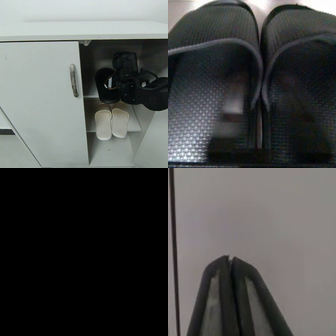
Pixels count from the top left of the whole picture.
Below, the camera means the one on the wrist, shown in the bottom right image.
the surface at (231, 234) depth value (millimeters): 370
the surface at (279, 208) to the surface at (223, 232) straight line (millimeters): 57
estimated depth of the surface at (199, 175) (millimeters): 327
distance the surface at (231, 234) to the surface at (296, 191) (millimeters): 73
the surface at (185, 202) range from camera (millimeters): 340
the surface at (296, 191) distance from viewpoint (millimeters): 353
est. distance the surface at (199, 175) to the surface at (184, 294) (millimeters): 138
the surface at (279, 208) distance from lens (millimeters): 361
